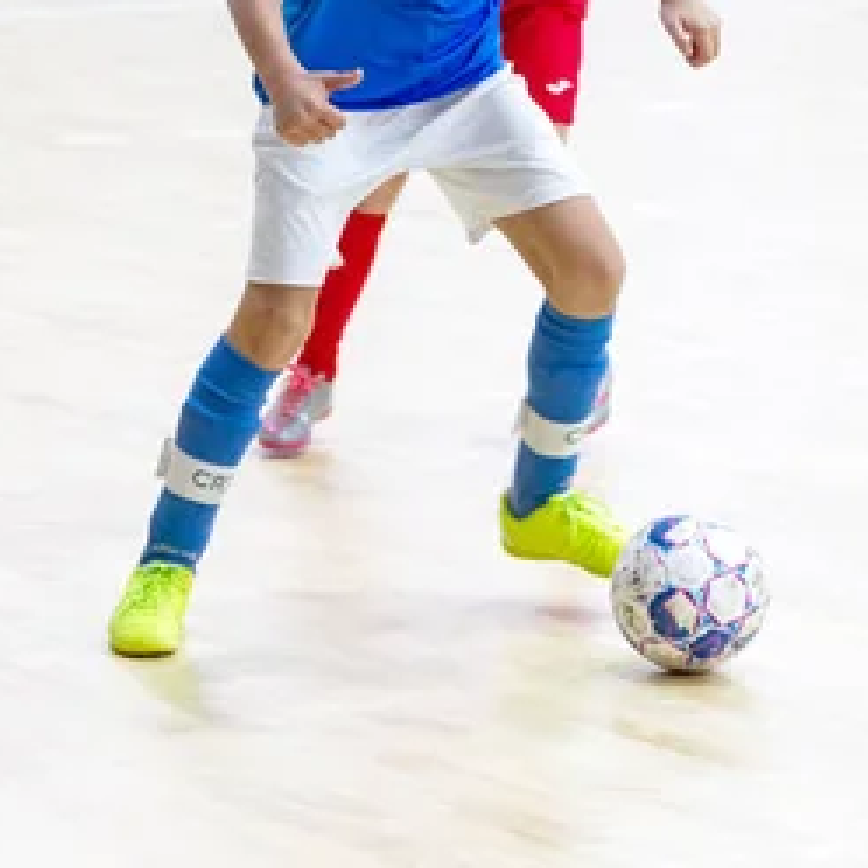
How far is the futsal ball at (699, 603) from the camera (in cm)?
482.4
